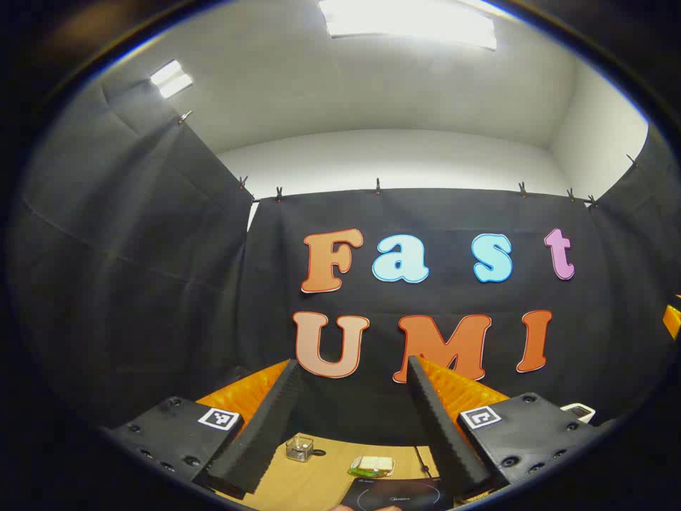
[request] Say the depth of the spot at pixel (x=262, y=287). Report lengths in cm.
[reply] Approx. 91.3 centimetres.
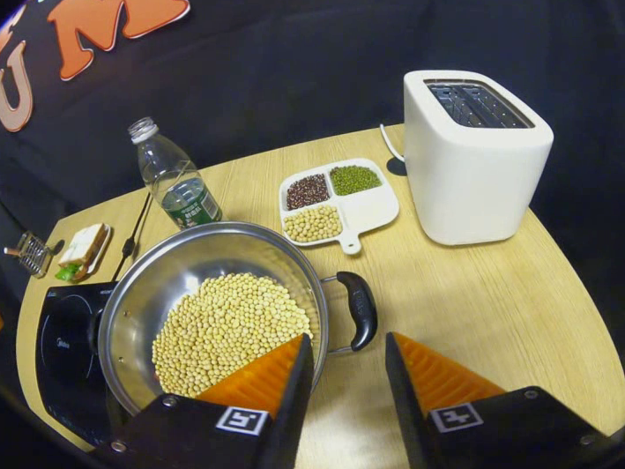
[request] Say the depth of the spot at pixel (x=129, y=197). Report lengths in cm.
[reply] Approx. 55.5 centimetres.
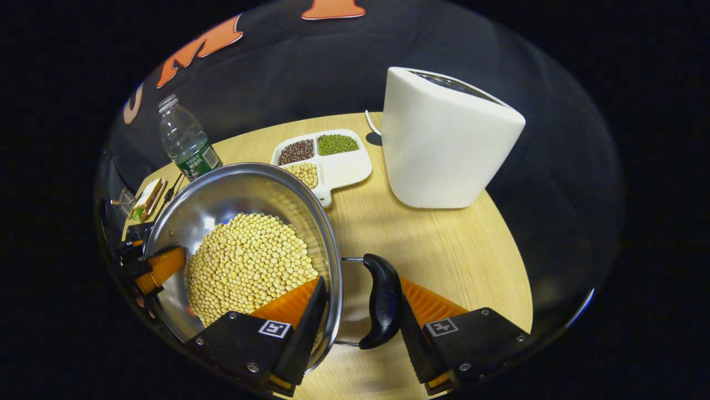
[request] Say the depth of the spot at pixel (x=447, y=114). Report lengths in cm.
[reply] Approx. 10.0 centimetres.
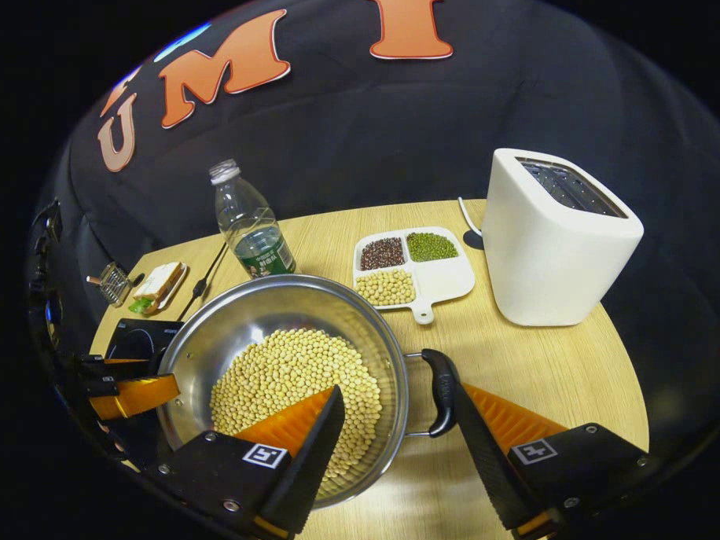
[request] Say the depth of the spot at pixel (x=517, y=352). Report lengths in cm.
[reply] Approx. 19.7 centimetres.
